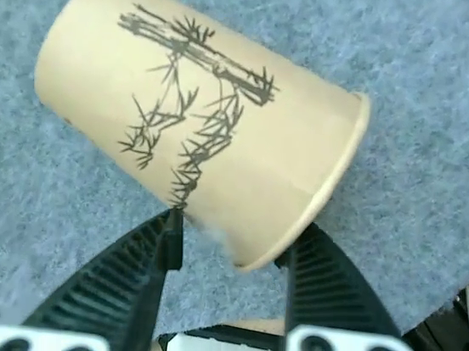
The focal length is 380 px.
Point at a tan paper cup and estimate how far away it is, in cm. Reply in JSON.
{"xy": [229, 130], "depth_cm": 10.4}
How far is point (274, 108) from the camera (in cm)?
10.4
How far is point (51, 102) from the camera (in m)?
0.13
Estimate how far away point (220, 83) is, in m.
0.11
